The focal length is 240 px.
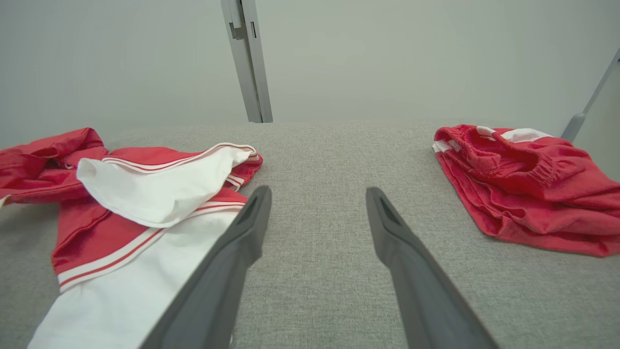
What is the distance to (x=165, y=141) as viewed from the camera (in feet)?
1.209

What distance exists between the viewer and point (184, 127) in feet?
1.386

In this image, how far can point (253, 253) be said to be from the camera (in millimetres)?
83

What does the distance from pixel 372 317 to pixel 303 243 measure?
74mm

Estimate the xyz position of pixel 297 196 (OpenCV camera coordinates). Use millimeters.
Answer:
(-11, 24, 245)

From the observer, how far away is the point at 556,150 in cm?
22.4

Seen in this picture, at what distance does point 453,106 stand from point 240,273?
791 millimetres

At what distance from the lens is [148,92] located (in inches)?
26.94

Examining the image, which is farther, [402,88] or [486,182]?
[402,88]

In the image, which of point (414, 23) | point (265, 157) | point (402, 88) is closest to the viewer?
point (265, 157)

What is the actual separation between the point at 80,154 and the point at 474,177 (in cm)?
44.8

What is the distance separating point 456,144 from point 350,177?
0.401 ft

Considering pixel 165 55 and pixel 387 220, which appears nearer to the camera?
pixel 387 220

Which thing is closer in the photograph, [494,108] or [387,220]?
[387,220]

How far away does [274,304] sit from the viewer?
164 mm

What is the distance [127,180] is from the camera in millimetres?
215

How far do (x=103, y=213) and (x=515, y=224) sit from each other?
362 millimetres

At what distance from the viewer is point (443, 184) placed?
25.2 centimetres

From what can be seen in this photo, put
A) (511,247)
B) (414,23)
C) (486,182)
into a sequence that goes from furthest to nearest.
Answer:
(414,23) > (486,182) > (511,247)

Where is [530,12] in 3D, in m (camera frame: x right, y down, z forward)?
(0.537, -0.390, 0.549)

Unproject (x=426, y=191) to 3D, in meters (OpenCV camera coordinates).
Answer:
(0.120, 0.019, 0.244)

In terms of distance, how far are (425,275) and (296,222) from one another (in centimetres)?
15.9

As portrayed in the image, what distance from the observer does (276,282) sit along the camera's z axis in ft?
0.577
